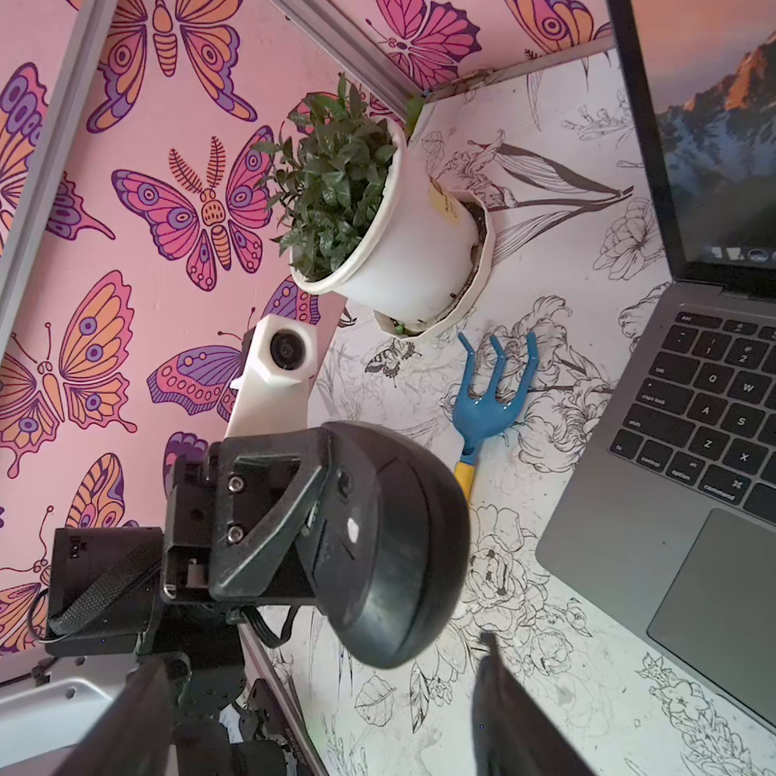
Give the lateral move that would center the gripper on the blue garden fork at pixel (485, 418).
A) right: 14.9 cm
B) left: 14.9 cm
-> A
How much does the wrist need to advance for the fingertips to be even with the blue garden fork at pixel (485, 418)?
A) 54.5 cm
B) 33.1 cm
C) 20.1 cm
-> B
